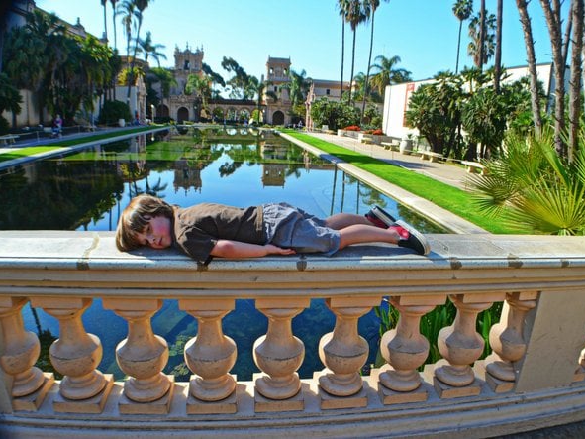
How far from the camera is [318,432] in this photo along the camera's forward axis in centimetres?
188

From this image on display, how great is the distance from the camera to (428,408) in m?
2.02

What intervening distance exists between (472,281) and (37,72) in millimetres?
36375

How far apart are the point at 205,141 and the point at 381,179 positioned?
69.0ft

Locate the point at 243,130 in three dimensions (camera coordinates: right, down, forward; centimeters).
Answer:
(-695, -1272, 5866)

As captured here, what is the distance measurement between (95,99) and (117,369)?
4641cm

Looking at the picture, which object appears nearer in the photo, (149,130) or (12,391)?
(12,391)

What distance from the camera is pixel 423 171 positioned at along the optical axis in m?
18.2

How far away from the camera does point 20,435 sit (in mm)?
1722

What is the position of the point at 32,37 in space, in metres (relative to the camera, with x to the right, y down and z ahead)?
(-18.96, -13.26, 29.45)

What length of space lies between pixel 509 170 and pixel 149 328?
2878mm

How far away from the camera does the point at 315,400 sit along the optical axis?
1.96 m

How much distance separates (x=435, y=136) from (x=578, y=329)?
25796 millimetres

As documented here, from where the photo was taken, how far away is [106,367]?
375cm

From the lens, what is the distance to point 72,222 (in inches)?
322

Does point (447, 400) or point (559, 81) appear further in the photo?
point (559, 81)

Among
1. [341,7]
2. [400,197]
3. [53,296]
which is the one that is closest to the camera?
[53,296]

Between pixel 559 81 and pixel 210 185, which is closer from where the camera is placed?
pixel 559 81

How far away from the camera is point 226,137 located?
129ft

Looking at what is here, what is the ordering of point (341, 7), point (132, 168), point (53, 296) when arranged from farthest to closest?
point (341, 7), point (132, 168), point (53, 296)

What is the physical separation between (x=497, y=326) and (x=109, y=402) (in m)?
1.92

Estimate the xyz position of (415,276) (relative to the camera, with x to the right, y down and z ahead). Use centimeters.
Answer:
(53, 25, 179)

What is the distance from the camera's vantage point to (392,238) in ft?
6.76
